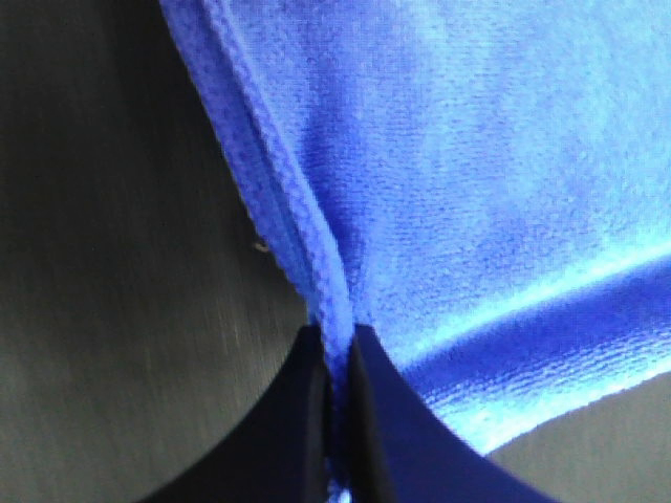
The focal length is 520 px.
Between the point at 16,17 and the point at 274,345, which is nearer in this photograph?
the point at 16,17

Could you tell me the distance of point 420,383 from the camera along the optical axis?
151 millimetres

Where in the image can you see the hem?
(299, 210)

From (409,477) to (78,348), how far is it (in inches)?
4.37

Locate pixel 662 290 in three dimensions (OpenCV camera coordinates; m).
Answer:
(0.111, 0.021, 0.176)

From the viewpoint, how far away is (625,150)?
0.17 meters

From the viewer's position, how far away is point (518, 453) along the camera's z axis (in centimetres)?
22.4

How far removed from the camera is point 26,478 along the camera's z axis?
0.502 feet

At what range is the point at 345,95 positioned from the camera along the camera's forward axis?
135 millimetres

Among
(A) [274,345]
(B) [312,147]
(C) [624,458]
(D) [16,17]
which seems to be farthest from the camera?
(C) [624,458]

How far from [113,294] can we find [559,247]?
0.13 metres

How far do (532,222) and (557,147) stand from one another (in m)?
0.02

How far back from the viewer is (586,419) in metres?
0.23

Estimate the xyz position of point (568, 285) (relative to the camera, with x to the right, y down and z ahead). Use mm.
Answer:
(77, 19, 170)

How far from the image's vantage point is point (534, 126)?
0.16 metres

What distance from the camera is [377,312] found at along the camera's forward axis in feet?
0.48

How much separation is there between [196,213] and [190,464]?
0.09 metres

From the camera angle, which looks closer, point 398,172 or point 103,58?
point 103,58
